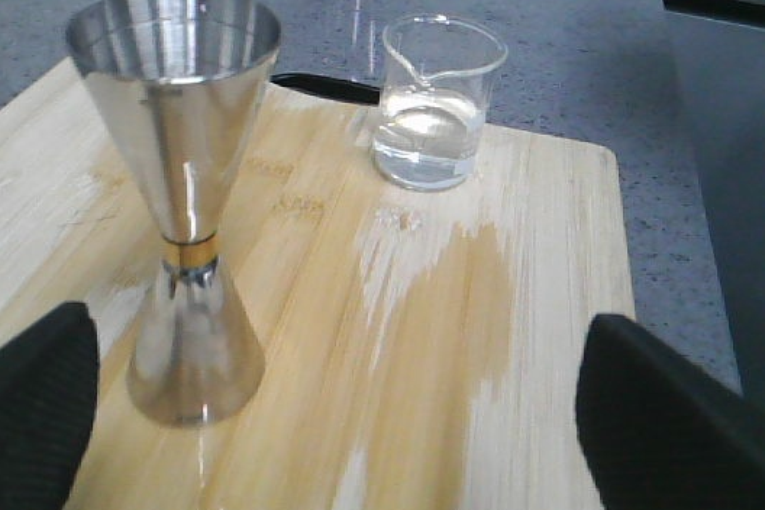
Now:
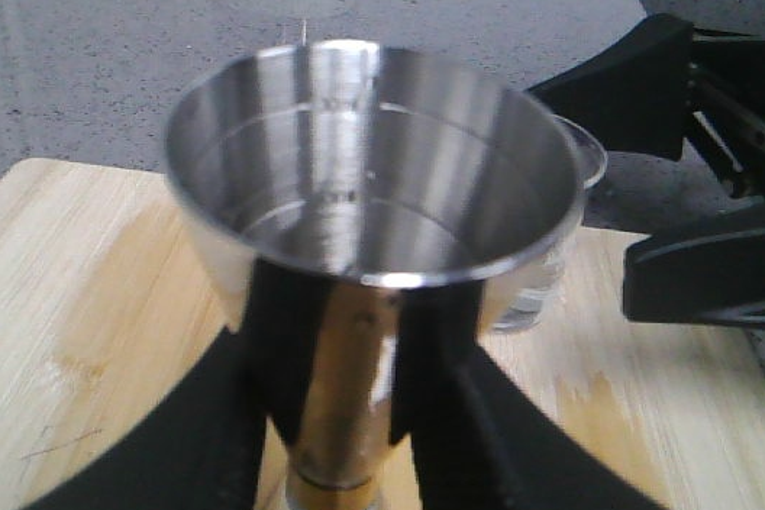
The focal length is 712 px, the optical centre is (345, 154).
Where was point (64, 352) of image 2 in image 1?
[97, 169]
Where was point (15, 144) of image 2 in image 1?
hidden
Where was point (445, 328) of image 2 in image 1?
on the gripper
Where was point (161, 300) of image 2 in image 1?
hidden
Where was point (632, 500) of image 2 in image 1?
on the gripper
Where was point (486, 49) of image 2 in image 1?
out of view
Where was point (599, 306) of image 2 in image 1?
[508, 185]
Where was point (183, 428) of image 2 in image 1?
on the gripper
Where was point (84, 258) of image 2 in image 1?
hidden
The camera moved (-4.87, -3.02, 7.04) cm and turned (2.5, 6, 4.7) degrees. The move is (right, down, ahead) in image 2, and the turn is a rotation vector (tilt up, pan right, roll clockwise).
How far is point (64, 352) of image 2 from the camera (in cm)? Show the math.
Same point in image 1: (97, 169)
Lens distortion: small
With the camera's turn undone = (97, 169) rotated by (-2.5, -6, -4.7) degrees = (13, 226)
Disparity in y = 226 − 352 = -126 px
Pixels from centre = 226 − 154 = 72 px
Depth = (focal length × move down − pixels from centre × move ahead) / disparity = (712 × (-3.02) − 72 × 7.04) / (-126) = (-2150.24 − 506.88) / (-126) = -2657.12 / (-126) = 21.1 cm
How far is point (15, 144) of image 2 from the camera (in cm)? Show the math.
Same point in image 1: hidden, so can't triangulate
Depth by eye ≈ 33.6 cm
